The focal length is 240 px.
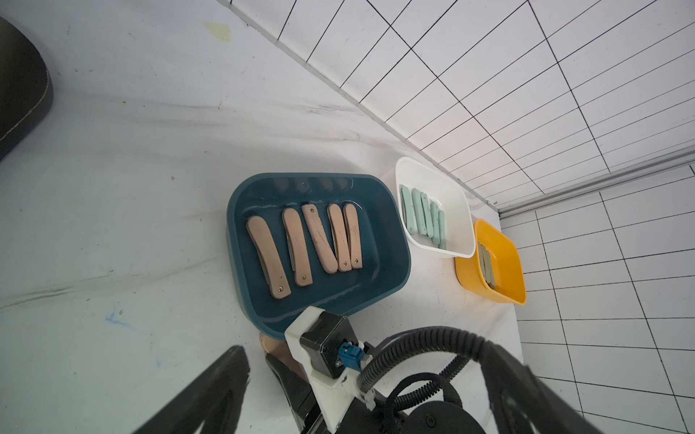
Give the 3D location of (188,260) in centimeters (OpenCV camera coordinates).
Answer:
(-17.6, 4.1, 25.1)

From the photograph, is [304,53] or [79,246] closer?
[79,246]

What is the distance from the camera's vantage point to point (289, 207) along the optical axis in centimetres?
33.7

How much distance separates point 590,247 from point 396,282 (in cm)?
70.4

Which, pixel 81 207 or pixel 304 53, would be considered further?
pixel 304 53

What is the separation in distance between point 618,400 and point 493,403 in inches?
32.72

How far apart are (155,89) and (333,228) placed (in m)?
0.259

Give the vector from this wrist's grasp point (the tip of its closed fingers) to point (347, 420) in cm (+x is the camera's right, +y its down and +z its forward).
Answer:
(-1.1, 11.0, 11.1)

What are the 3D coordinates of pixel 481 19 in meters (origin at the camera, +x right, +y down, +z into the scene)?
(0.196, -0.302, 0.396)

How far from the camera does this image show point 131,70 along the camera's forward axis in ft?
0.863

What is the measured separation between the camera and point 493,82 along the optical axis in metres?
0.488

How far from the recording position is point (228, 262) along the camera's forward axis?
27.4 centimetres

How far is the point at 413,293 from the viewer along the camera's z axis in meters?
0.460

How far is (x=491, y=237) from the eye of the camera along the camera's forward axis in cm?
67.2

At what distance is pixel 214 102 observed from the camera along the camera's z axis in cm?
31.3

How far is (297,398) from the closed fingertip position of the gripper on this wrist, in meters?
0.169

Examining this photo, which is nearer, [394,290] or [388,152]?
[394,290]

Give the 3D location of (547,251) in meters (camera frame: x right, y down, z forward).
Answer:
(0.602, 0.102, 0.786)

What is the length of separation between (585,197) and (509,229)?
22.7 cm

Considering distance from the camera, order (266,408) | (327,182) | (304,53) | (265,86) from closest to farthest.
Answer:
1. (266,408)
2. (327,182)
3. (265,86)
4. (304,53)

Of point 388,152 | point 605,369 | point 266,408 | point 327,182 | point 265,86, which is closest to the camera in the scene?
point 266,408

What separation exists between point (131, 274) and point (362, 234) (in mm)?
284

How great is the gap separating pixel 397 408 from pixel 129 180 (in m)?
0.318

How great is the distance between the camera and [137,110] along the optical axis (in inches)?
10.10

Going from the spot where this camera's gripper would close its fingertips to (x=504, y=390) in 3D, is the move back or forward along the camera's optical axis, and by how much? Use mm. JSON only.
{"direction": "back", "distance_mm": 17}

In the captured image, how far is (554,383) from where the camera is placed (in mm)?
678

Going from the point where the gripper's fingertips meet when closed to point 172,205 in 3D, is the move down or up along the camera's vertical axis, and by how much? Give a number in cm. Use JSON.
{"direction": "up", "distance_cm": 6.2}
